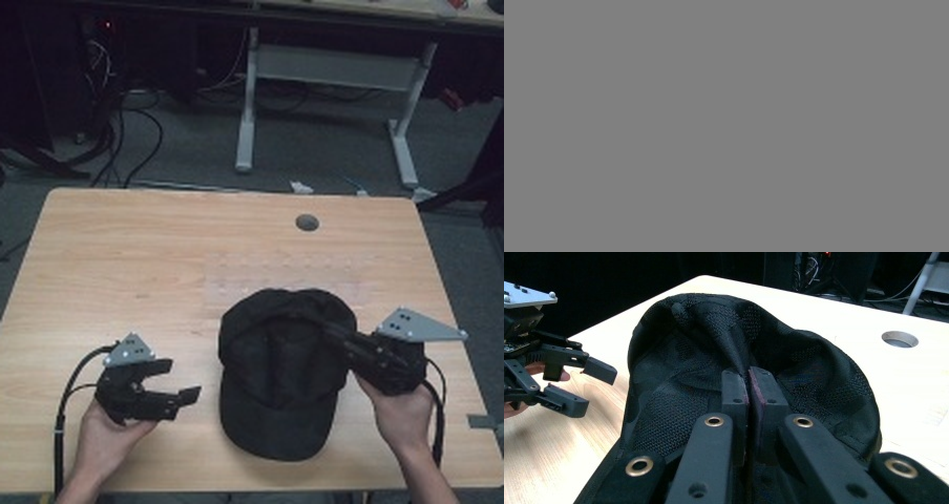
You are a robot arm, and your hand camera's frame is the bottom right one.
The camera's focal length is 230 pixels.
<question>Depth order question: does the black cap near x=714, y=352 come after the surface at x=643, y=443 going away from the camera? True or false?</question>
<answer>True</answer>
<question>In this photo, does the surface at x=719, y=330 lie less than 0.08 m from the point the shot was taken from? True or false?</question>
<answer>False</answer>
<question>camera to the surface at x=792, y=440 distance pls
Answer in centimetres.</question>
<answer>6.6 cm from the camera.</answer>
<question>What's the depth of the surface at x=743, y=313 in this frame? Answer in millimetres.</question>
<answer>Approximately 118 mm.</answer>
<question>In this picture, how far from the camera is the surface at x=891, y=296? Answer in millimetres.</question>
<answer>About 1743 mm.</answer>
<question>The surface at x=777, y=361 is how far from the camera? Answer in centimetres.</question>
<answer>Roughly 13.7 cm.</answer>
